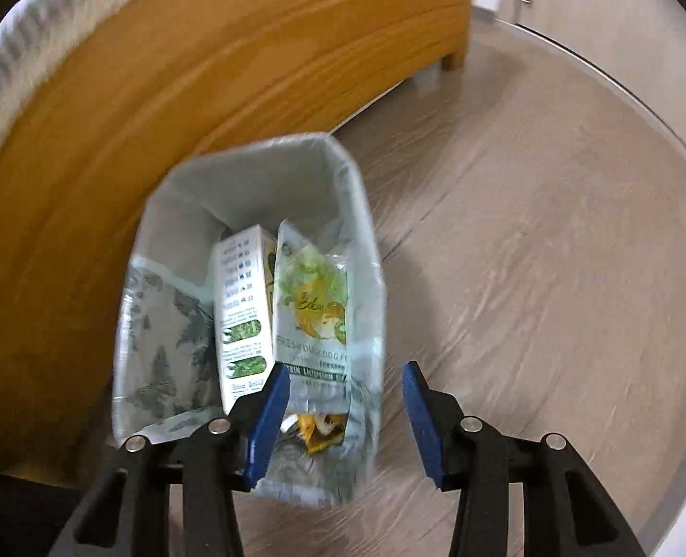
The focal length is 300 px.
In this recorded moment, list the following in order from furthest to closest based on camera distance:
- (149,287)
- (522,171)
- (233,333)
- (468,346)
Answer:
1. (522,171)
2. (468,346)
3. (233,333)
4. (149,287)

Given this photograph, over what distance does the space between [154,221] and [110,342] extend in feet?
0.745

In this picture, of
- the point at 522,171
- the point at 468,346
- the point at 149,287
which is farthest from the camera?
the point at 522,171

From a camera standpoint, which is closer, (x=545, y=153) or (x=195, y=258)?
(x=195, y=258)

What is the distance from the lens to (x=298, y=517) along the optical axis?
10.70 inches

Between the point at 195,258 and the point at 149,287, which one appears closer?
the point at 149,287

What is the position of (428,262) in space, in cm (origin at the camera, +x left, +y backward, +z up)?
(-10.7, -36.2, 2.1)

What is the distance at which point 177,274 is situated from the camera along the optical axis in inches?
10.07

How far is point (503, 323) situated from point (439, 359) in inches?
3.72

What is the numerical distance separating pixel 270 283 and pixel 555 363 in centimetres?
35.4

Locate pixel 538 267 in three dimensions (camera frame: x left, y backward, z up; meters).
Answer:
(-0.264, -0.336, 0.019)

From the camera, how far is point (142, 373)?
0.662 feet

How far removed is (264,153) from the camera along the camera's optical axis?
0.801 feet

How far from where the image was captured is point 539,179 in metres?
0.383

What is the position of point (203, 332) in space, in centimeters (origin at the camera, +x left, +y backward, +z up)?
(14.7, -28.2, -5.5)

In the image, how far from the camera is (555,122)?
1.393 feet

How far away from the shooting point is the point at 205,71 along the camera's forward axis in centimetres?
20.3

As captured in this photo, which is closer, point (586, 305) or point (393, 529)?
point (393, 529)

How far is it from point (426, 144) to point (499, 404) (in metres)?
0.396

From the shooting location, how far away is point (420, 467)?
0.277 metres

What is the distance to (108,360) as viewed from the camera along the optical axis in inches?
12.96

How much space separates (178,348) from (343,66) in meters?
0.394
